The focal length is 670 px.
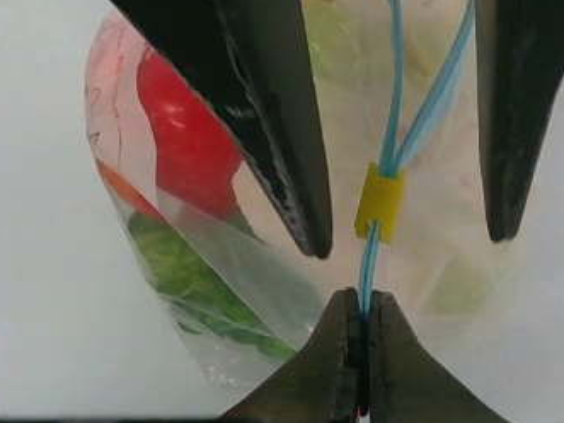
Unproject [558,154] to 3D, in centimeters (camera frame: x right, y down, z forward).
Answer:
(16.6, -3.5, 38.8)

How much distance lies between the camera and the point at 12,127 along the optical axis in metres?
0.362

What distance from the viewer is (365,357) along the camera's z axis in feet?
0.350

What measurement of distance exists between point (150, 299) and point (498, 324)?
18.9 centimetres

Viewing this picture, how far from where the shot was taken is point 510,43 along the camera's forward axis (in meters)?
0.087

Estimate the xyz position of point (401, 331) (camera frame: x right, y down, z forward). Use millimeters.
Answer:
(21, 21, 116)

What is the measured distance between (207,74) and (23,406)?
0.956ft

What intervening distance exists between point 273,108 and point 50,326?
0.275m

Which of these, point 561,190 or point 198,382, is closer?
point 198,382

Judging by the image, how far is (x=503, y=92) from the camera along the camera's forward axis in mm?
95

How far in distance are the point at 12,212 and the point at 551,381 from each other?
11.90 inches

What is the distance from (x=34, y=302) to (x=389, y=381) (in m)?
0.291

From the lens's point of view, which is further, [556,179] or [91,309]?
[556,179]

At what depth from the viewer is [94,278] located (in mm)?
352

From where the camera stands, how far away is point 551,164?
38.6 centimetres

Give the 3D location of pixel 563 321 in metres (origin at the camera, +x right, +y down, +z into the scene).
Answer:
(0.162, 0.063, 0.369)

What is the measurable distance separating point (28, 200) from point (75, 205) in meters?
0.023

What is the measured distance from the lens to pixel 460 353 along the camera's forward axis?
0.360 m

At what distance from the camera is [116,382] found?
0.343m

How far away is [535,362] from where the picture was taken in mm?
363
